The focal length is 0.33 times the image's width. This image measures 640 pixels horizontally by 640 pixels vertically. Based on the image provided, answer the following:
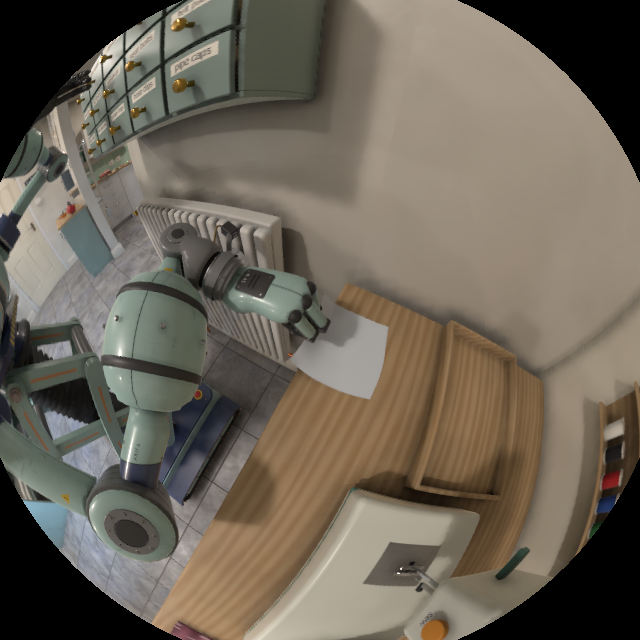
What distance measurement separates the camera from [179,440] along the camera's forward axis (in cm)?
67.6

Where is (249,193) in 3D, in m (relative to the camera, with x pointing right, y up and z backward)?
(-0.149, 0.267, -0.370)

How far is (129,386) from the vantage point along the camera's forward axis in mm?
115

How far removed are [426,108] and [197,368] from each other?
1.322 ft

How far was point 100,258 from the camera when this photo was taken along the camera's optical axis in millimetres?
1367

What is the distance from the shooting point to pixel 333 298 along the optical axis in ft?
1.728

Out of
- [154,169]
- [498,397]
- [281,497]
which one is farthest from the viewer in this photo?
[154,169]

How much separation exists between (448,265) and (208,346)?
1.255m

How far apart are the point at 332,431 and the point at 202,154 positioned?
0.599 metres

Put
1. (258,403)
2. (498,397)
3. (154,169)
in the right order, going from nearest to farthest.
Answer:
(498,397), (154,169), (258,403)

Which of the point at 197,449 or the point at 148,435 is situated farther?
the point at 197,449

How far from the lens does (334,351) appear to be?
0.330 m

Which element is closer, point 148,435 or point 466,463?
point 148,435

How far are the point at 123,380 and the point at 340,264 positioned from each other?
41.1cm

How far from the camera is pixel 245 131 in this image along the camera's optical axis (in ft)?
0.828

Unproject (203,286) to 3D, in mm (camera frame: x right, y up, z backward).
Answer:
(-138, 40, -220)

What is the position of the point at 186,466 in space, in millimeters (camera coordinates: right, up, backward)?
(-616, -676, -661)

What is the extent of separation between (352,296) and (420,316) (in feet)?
0.470

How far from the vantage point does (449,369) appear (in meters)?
0.290

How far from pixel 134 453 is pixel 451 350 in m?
0.447

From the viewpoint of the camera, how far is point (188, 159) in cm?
33.2

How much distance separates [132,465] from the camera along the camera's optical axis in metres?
0.102

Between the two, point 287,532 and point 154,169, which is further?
point 154,169
